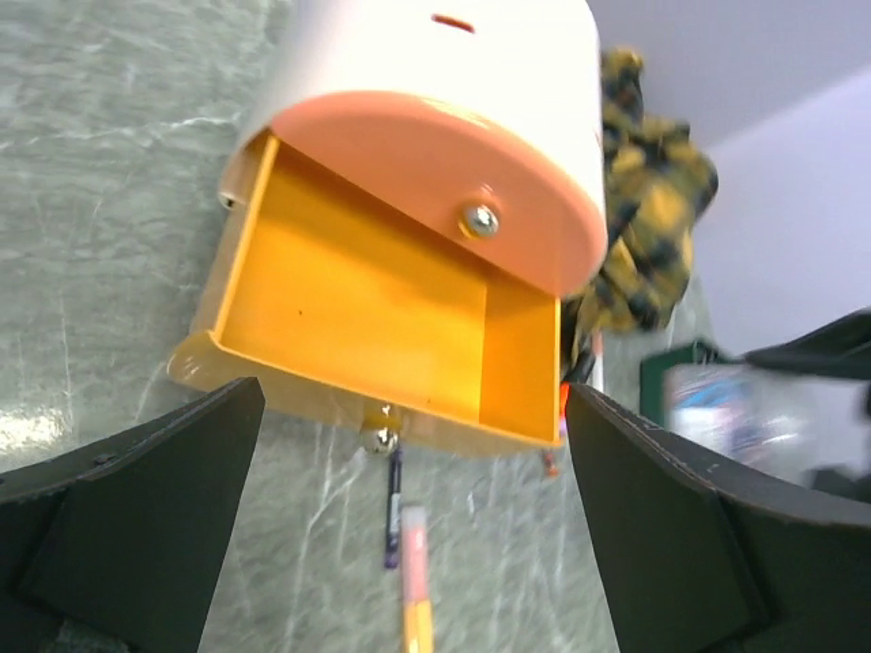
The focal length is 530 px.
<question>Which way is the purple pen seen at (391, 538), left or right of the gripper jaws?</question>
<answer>Left.</answer>
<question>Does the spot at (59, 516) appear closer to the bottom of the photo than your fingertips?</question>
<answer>Yes.</answer>
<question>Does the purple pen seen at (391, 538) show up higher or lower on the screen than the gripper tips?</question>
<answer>Lower.</answer>
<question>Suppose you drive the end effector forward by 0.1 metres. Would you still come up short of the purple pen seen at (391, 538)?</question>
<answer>No.</answer>
